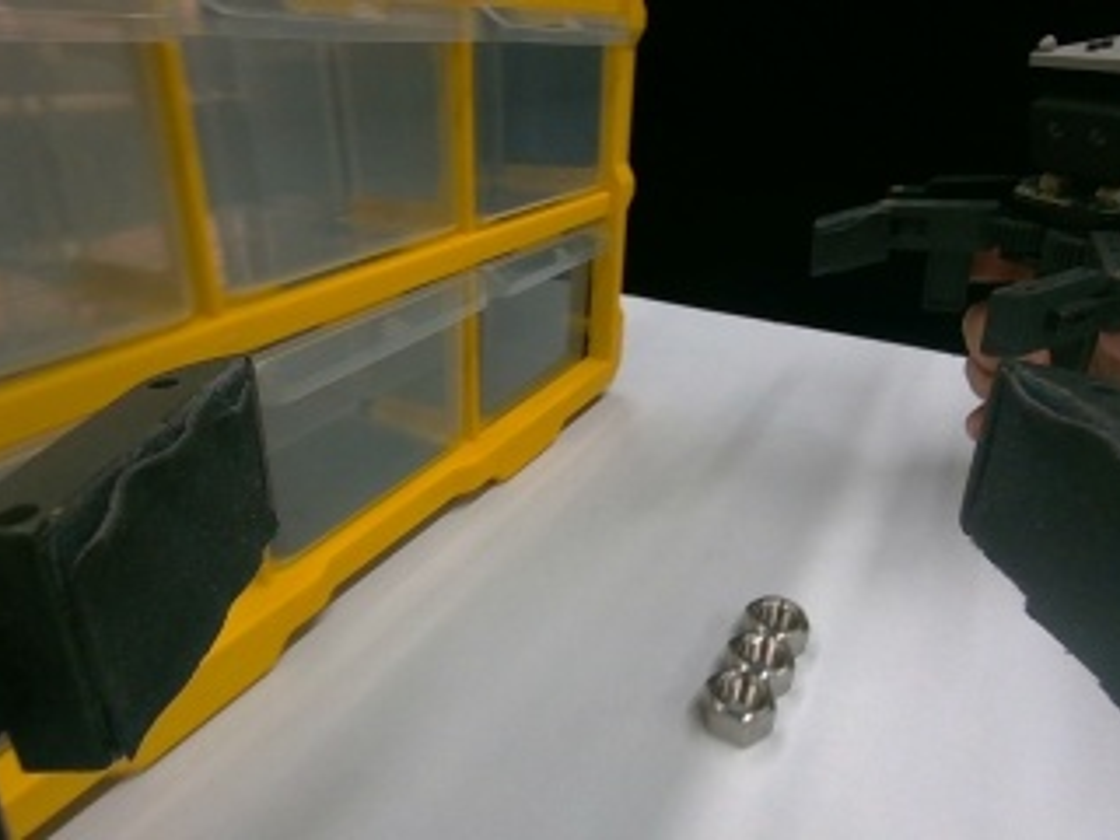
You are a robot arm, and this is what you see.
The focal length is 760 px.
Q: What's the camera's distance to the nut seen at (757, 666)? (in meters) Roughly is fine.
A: 0.26
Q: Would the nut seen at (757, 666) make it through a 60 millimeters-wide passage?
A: yes
